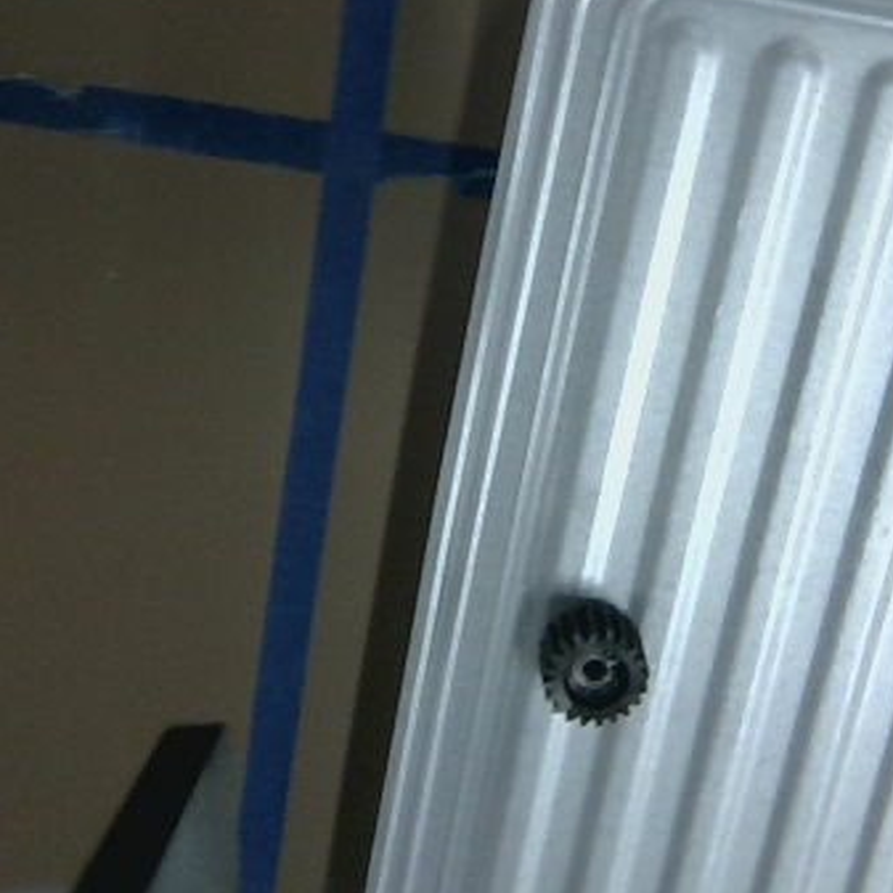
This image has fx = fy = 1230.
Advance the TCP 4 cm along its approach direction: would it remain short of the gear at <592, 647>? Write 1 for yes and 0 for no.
1
